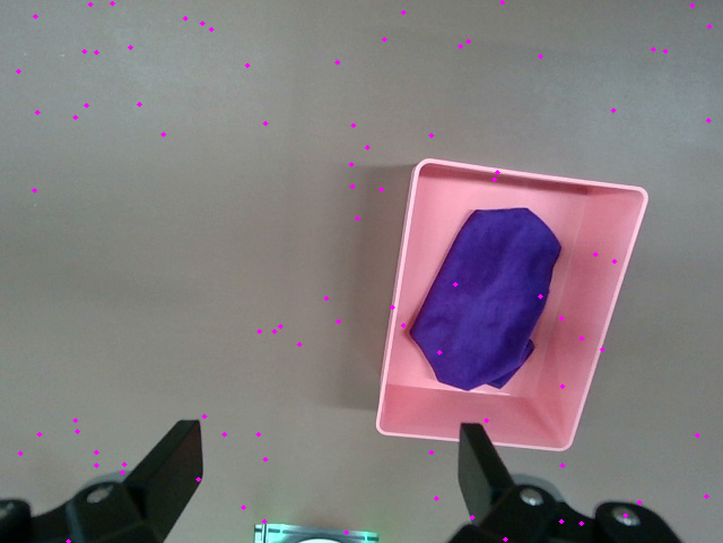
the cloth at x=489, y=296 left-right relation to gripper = right
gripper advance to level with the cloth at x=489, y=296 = 0.400m
